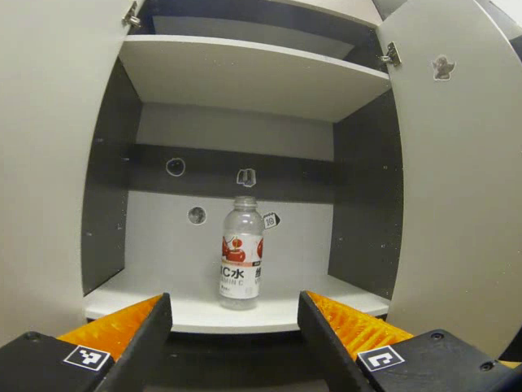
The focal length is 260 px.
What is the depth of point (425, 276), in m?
0.251
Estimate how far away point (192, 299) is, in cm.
36.7
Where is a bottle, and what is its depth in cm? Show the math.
Position in the image: (243, 223)
Edge pixels: (222, 251), (261, 254)
Apparent size = sqrt((261 - 222)**2 + (254 - 251)**2) = 39 px
Physical size ~ 5.6 cm
Distance = focal length * physical size / apparent size = 260 * 5.6 / 39 = 37.3 cm
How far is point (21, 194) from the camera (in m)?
0.142
